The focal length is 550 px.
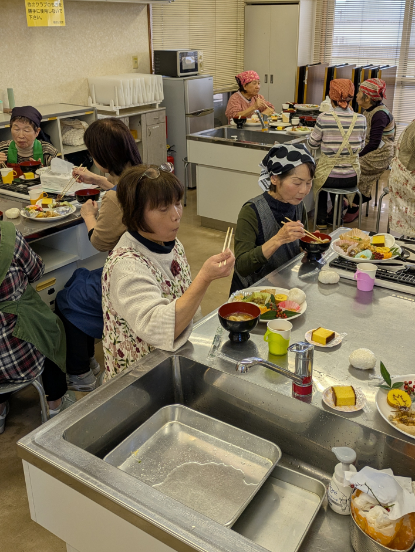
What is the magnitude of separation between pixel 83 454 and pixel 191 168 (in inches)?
225

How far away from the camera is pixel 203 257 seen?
4838 millimetres

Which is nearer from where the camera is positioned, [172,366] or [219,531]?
[219,531]

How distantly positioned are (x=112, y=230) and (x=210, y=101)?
14.6ft

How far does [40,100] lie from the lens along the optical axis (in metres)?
5.38

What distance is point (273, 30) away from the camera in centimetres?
755

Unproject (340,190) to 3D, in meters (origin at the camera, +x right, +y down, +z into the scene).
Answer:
(1.15, -0.73, 4.64)

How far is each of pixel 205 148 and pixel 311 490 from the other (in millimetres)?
4071

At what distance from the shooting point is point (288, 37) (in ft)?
24.3

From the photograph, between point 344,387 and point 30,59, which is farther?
point 30,59

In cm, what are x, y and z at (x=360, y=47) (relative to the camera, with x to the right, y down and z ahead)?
(220, -329, 762)

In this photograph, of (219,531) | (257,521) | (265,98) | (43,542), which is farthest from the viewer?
(265,98)

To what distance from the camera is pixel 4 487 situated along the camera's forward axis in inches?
97.3

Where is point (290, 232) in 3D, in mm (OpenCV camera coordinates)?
(343, -182, 2228)

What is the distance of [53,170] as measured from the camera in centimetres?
356

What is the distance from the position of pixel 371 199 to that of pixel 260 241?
430 cm

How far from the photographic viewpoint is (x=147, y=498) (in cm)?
124

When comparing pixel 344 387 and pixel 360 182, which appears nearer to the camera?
pixel 344 387

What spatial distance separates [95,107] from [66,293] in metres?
3.19

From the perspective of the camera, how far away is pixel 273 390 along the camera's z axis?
1.60m

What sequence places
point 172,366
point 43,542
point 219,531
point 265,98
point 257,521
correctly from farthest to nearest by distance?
point 265,98 > point 43,542 > point 172,366 > point 257,521 > point 219,531

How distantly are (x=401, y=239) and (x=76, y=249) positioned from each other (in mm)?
1838

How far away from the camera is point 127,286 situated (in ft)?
5.61
